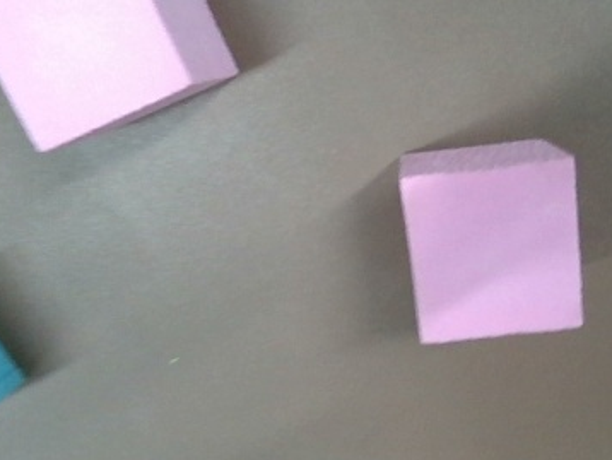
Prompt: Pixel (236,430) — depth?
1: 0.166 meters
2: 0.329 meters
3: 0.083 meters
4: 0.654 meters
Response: 2

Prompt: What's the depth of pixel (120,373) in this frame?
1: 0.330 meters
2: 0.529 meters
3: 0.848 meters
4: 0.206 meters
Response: 1

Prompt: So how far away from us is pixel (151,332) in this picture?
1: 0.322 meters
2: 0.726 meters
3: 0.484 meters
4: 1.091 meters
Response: 1

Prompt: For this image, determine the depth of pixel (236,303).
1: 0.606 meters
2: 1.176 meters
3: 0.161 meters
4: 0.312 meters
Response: 4

